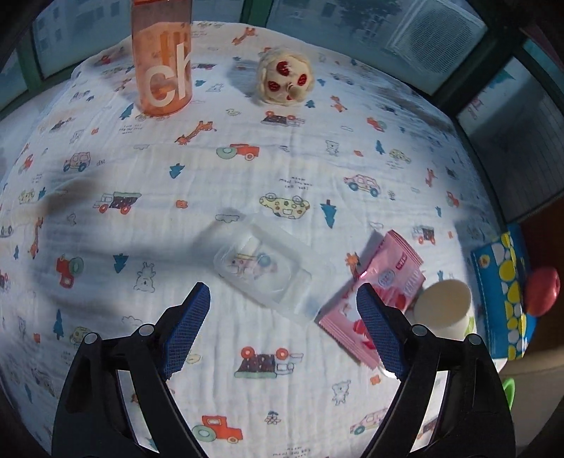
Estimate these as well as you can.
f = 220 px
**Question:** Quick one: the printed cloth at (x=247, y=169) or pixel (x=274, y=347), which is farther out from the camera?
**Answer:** The printed cloth at (x=247, y=169).

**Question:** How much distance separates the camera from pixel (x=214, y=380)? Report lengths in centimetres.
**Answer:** 14.1 cm.

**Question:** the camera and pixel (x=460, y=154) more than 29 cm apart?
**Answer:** Yes.

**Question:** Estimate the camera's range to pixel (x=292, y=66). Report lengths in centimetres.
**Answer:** 21.6 cm.

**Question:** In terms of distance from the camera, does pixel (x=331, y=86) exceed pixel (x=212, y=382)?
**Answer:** Yes.

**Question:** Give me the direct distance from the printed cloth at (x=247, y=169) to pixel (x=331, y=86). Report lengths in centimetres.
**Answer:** 26.9 cm.

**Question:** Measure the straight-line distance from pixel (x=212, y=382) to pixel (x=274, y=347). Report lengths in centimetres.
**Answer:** 6.3 cm.

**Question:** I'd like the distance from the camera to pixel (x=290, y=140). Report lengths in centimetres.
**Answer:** 25.4 cm.

